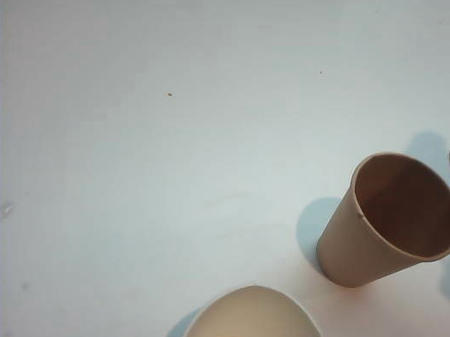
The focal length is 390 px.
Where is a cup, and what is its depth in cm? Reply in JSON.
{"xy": [395, 220], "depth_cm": 29.7}
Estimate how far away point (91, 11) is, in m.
0.377
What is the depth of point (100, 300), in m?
0.257
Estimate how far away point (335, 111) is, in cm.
40.0
